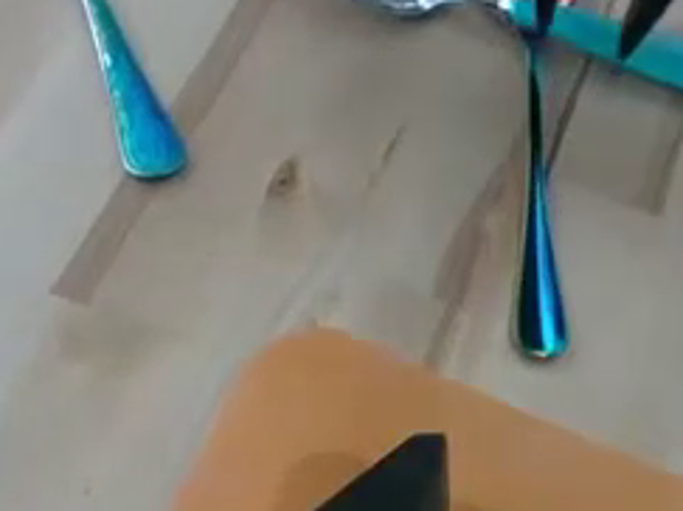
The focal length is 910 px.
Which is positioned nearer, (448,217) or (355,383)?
(355,383)

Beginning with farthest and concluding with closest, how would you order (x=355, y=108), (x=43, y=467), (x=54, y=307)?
1. (x=355, y=108)
2. (x=54, y=307)
3. (x=43, y=467)

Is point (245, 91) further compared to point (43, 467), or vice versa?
point (245, 91)

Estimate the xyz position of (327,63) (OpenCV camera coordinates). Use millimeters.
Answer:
(-4, -71, 347)

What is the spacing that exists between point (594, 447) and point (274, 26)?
19.4 centimetres

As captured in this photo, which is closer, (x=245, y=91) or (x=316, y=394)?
(x=316, y=394)

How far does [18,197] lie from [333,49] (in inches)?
4.78

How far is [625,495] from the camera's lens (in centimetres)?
27.4

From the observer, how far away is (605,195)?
32.6 centimetres

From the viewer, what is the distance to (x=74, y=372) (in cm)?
28.9

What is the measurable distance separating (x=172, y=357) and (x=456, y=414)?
0.090m

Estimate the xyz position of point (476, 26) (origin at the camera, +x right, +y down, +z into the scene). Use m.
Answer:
(0.054, -0.090, 0.359)

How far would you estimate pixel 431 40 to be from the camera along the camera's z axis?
1.163 ft

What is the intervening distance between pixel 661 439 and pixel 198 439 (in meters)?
0.146

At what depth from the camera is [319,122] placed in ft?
1.098

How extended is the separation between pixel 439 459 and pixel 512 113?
0.854 feet

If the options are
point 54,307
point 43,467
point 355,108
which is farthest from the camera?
point 355,108

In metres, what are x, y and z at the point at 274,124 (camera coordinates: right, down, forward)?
(-0.022, -0.046, 0.334)

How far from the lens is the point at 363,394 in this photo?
28.8 cm

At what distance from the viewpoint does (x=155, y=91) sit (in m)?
0.337

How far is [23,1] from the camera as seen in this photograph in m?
0.352

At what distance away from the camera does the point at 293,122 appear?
0.334 metres

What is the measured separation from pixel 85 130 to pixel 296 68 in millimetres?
76
